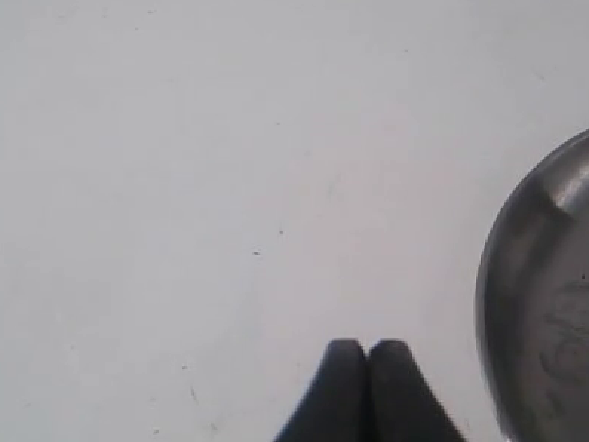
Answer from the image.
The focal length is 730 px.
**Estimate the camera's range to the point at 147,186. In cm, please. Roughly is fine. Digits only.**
35

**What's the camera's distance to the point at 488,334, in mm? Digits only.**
259

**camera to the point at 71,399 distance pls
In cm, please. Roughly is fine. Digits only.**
27

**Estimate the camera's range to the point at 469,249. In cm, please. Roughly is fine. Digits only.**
29

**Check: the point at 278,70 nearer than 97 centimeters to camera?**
yes

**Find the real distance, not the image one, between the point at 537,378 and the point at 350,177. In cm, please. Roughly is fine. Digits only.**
13

